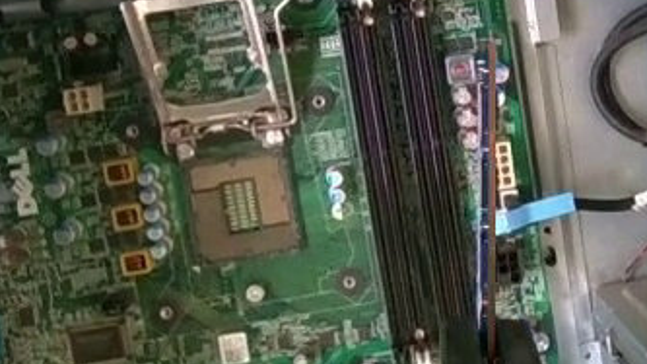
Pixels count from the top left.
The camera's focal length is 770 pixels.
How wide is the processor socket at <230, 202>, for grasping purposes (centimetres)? 3.9 centimetres
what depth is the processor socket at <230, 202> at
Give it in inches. 12.1 inches
